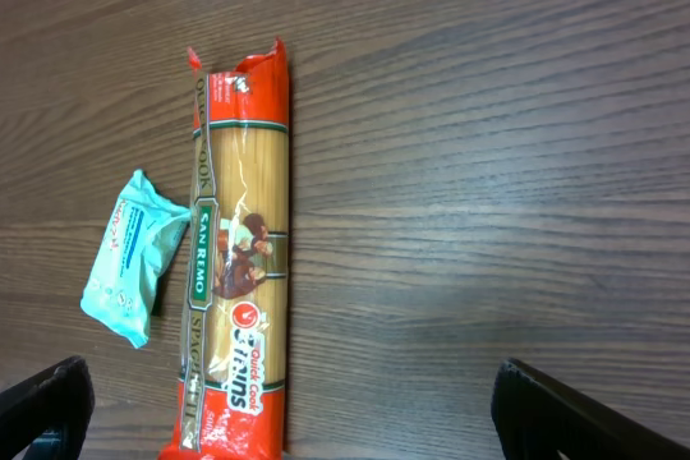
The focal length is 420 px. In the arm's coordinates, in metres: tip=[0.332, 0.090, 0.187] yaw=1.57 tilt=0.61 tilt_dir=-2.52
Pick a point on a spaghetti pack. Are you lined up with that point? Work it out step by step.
Spaghetti pack: at (233, 336)
Spot straight below the gripper: (402, 296)
Error right in the picture ≈ -0.109 m
Error up in the picture ≈ -0.028 m
Picture right, in the arm's axes = (cos(yaw), sin(yaw)) = (cos(1.57), sin(1.57)) = (0.001, 1.000)
Picture up, in the arm's axes = (-sin(yaw), cos(yaw)) = (-1.000, 0.001)
Move = error right × picture right + error up × picture up = -0.109 × (0.001, 1.000) + (-0.028) × (-1.000, 0.001) = (0.028, -0.109) m
Goal = tip + move = (0.332, 0.090) + (0.028, -0.109) = (0.360, -0.019) m
Distance to move = √(0.028² + (-0.109)²) = 0.113 m
Lined up (within 0.02 m)? 0.113 ≥ 0.02, so no
